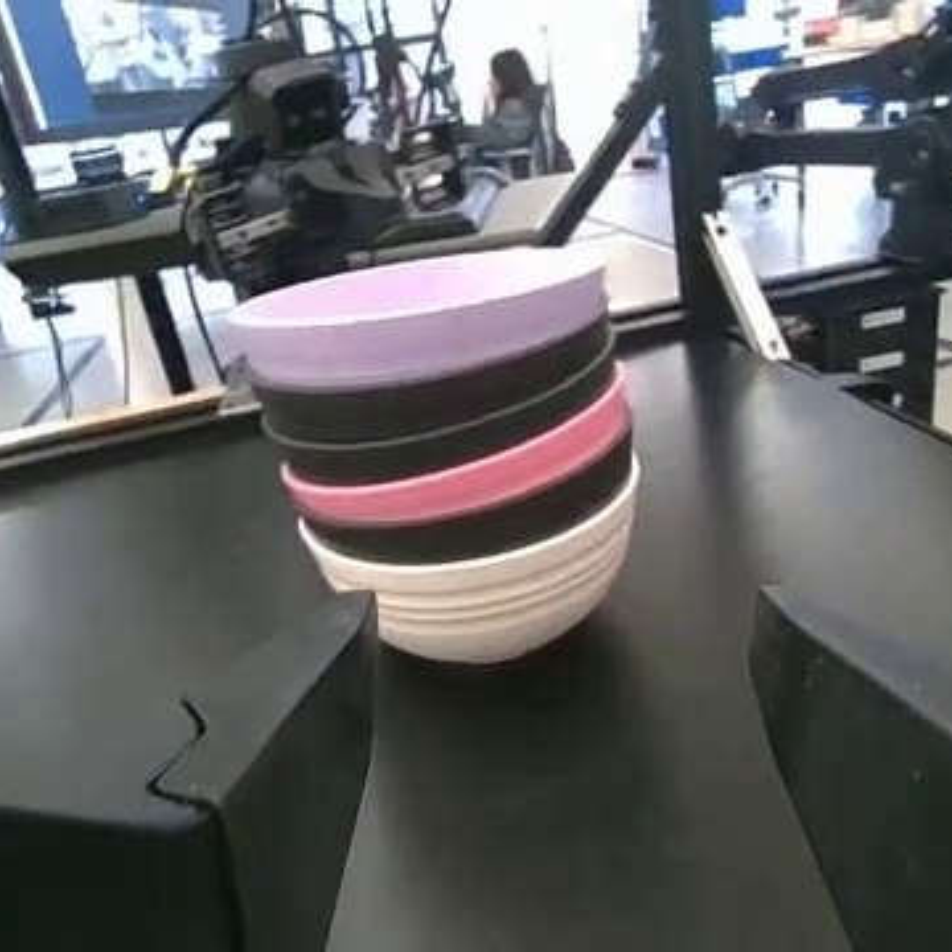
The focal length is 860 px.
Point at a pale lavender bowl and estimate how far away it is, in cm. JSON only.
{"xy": [421, 318], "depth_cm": 27.8}
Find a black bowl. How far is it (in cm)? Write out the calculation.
Pixel: (397, 411)
Opposite edges: (263, 416), (590, 364)
Span in the image = sqrt((590 - 263)^2 + (416 - 364)^2) = 331 px
Actual span: about 12.3 cm
Depth = focal length * actual span / span in the image = 860 * 12.3 / 331 = 32.0 cm
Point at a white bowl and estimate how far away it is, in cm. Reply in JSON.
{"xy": [469, 612], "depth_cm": 32.7}
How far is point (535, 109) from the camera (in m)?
4.59
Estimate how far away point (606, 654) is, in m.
0.38
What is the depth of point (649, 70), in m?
0.70
